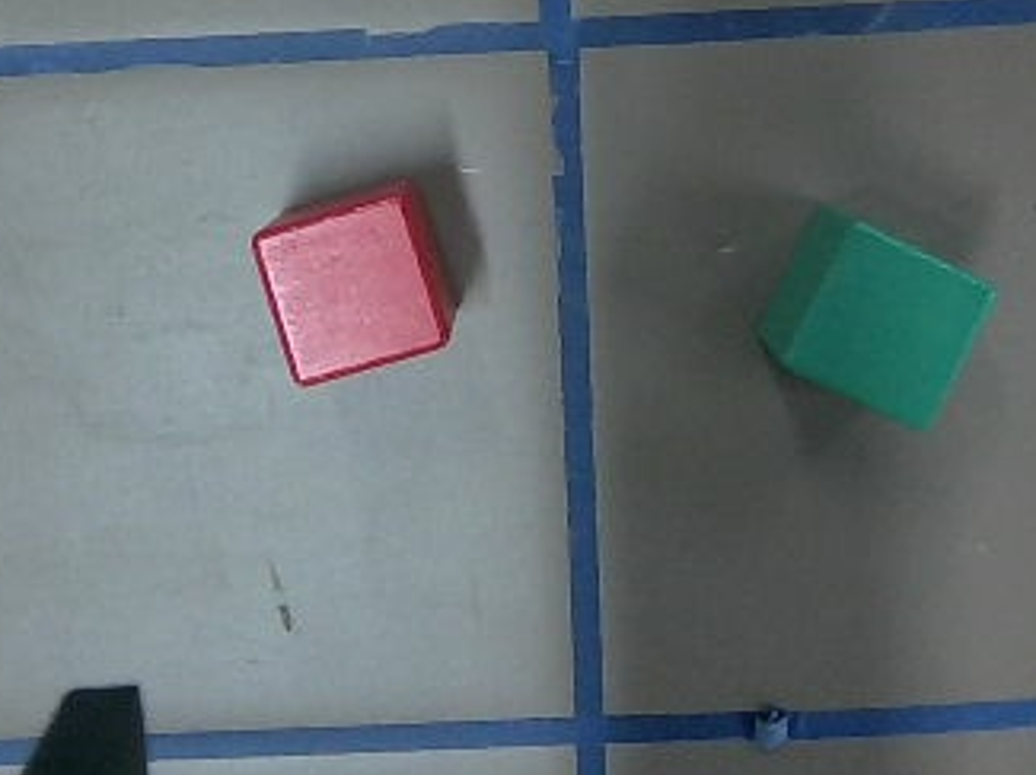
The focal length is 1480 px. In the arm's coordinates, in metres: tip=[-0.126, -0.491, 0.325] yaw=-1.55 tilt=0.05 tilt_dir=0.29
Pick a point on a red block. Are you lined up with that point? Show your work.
Red block: at (352, 269)
Spot straight below the gripper: (531, 291)
Error right in the image ≈ -0.054 m
Error up in the image ≈ 0.015 m
Image right, in the arm's axes = (cos(yaw), sin(yaw)) = (cos(-1.55), sin(-1.55)) = (0.021, -1.000)
Image up, in the arm's axes = (-sin(yaw), cos(yaw)) = (1.000, 0.021)
Move = error right × image right + error up × image up = -0.054 × (0.021, -1.000) + 0.015 × (1.000, 0.021) = (0.014, 0.054) m
Goal = tip + move = (-0.126, -0.491) + (0.014, 0.054) = (-0.112, -0.437) m
Length of the move = √(0.014² + 0.054²) = 0.056 m
Lined up (within 0.02 m)? 0.056 ≥ 0.02, so no
